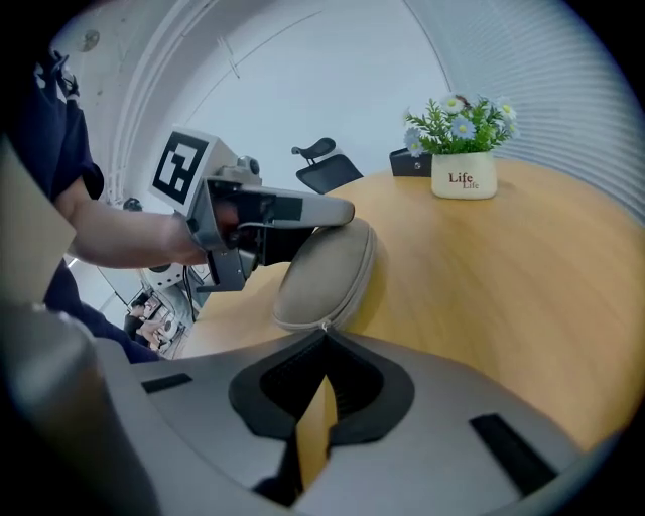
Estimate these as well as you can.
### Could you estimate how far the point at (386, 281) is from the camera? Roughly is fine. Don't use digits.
Sixteen centimetres.

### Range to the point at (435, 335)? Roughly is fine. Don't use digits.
Nine centimetres.

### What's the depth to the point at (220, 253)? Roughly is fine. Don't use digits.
Thirteen centimetres.

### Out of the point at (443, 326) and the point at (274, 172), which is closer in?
The point at (443, 326).

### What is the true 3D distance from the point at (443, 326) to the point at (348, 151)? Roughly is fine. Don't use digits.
One hundred thirty-five centimetres.

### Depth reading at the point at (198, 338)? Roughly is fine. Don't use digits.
Twenty-one centimetres.

